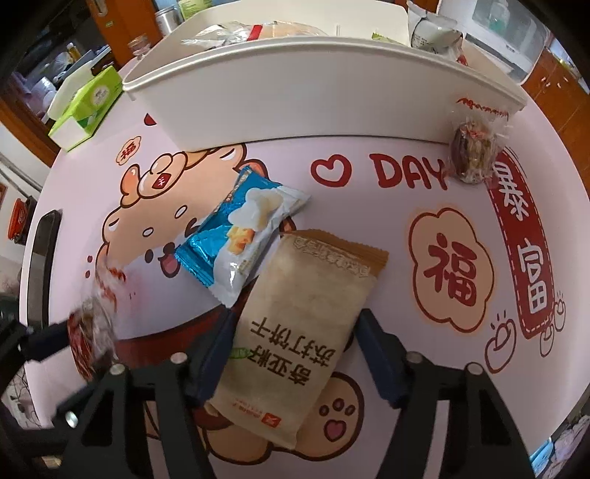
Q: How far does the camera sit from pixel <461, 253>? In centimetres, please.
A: 12.8 centimetres.
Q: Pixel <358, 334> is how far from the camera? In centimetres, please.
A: 10.9 centimetres.
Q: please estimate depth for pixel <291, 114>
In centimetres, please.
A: 13.1 centimetres.
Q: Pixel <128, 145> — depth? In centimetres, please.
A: 17.6 centimetres.
